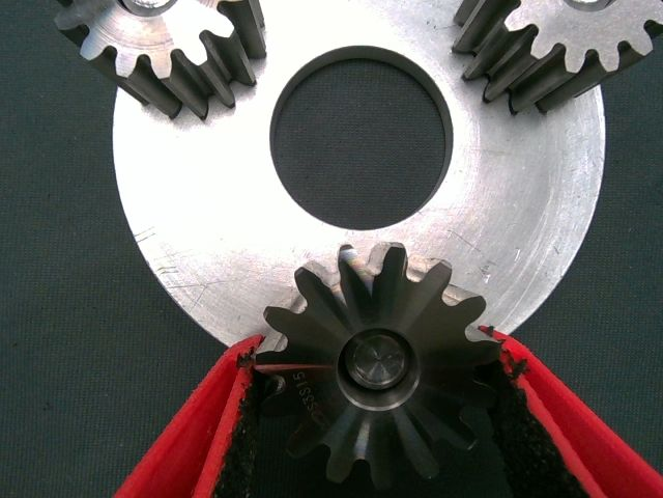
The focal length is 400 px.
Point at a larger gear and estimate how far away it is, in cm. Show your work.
Location: (376, 363)
Endpoints: (362, 460), (394, 244)
Size in pixels = sqrt((394 - 362)^2 + (460 - 244)^2) = 218 px
Physical size: about 4.4 cm
Depth = focal length * physical size / size in pixels = 400 * 4.4 / 218 = 8.1 cm
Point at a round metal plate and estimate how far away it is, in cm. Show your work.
Location: (224, 238)
Endpoints: (117, 177), (603, 157)
Size in pixels = sqrt((603 - 117)^2 + (177 - 157)^2) = 486 px
Physical size: about 13.6 cm
Depth = focal length * physical size / size in pixels = 400 * 13.6 / 486 = 11.2 cm
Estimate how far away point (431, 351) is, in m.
0.078
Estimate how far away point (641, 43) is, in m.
0.084
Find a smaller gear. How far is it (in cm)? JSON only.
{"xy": [173, 52], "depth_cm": 8.3}
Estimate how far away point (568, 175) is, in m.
0.112
